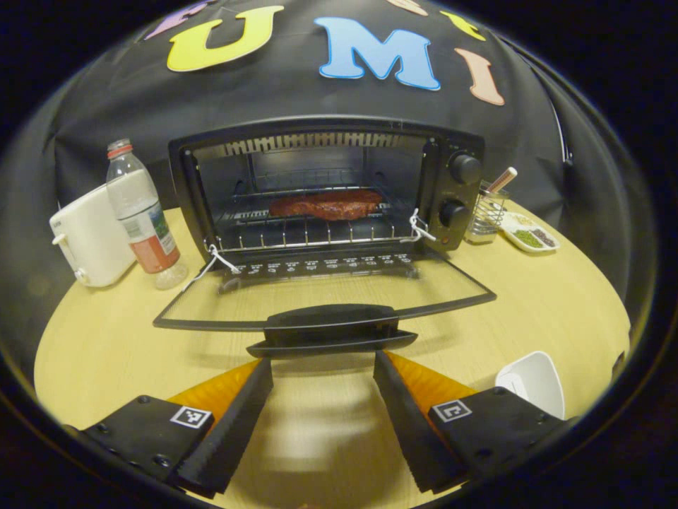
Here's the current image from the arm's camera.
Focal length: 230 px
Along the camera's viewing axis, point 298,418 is thirteen centimetres out.
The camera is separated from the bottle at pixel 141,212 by eighteen centimetres.
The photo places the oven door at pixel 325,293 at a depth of twenty-six centimetres.
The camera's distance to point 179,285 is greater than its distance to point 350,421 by fourteen centimetres.
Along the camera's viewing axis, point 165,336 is eighteen centimetres out.
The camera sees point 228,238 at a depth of twenty-eight centimetres.
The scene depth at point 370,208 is thirty-four centimetres.
